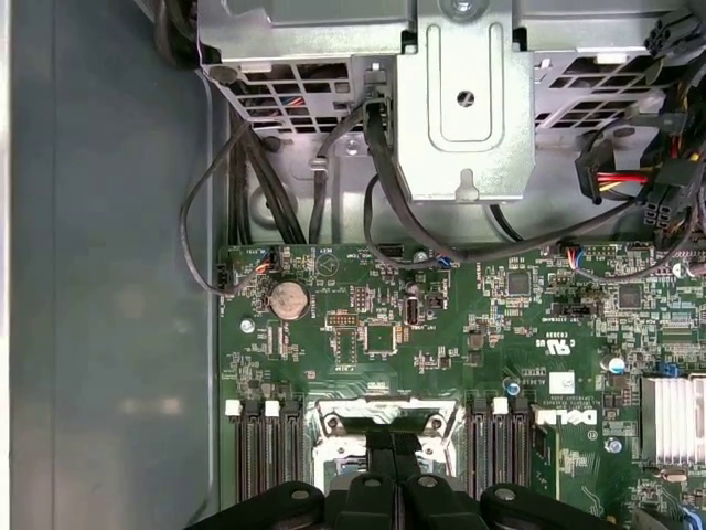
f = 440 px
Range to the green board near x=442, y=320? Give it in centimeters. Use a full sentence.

The estimated depth of the green board near x=442, y=320 from the camera is 23.4 cm.

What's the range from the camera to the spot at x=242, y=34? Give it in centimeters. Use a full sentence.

Looking through the camera, the spot at x=242, y=34 is about 15.9 cm away.

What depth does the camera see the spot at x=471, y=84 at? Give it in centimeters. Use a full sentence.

The z-distance from the camera to the spot at x=471, y=84 is 15.3 cm.

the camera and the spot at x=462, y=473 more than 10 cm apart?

Yes.

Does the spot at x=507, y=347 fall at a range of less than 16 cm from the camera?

No.

